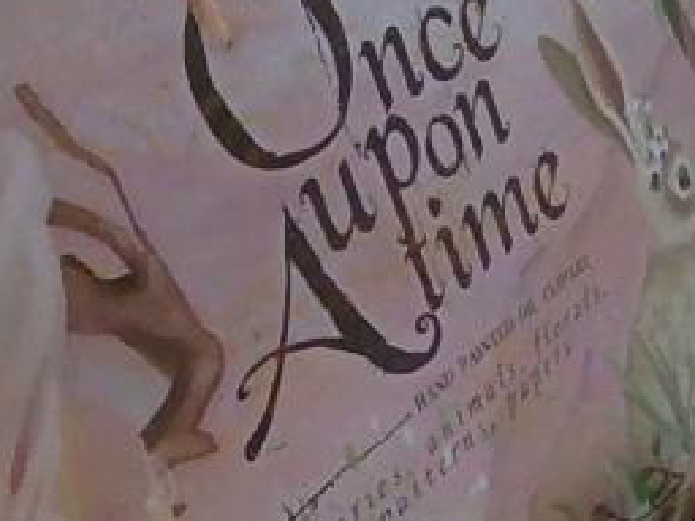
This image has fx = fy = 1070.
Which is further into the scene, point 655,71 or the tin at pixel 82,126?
Point 655,71
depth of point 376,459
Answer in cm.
13.9 centimeters
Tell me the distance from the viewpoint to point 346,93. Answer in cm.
13.8 centimeters
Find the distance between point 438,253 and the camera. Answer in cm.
14.9 centimeters
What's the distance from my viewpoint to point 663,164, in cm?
18.7 centimeters
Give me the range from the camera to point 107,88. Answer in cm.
11.4 centimeters
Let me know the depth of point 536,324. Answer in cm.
16.3 centimeters
